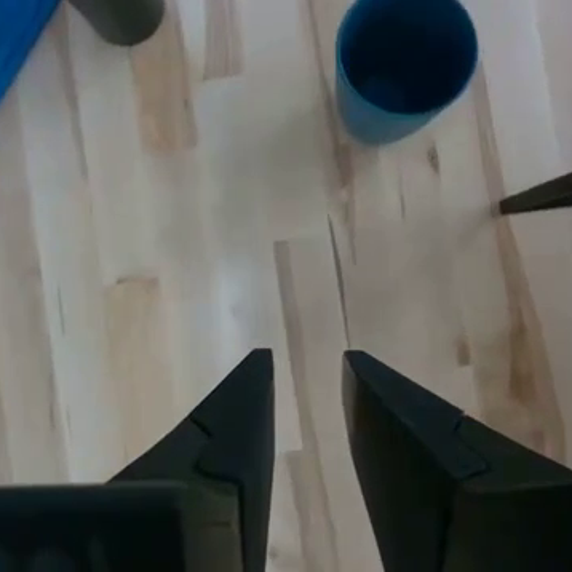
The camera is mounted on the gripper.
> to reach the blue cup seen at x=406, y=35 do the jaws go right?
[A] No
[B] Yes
B
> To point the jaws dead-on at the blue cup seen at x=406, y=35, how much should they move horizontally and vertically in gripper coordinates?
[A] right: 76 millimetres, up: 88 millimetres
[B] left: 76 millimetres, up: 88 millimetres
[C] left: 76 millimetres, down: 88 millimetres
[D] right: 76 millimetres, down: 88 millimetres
A
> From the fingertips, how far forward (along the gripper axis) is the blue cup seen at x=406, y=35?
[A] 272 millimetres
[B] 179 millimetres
A
